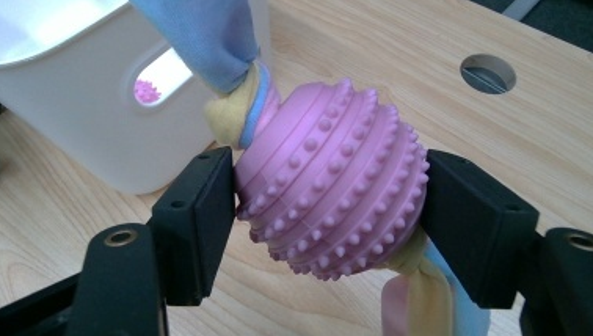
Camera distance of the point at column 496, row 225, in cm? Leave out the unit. 6.8
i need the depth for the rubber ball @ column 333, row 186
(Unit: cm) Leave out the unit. 8.1
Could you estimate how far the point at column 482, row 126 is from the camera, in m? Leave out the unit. 0.284
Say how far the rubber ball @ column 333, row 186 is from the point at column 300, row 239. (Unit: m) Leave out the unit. 0.016
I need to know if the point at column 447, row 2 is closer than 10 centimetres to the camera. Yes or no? no
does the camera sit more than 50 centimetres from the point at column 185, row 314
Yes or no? no
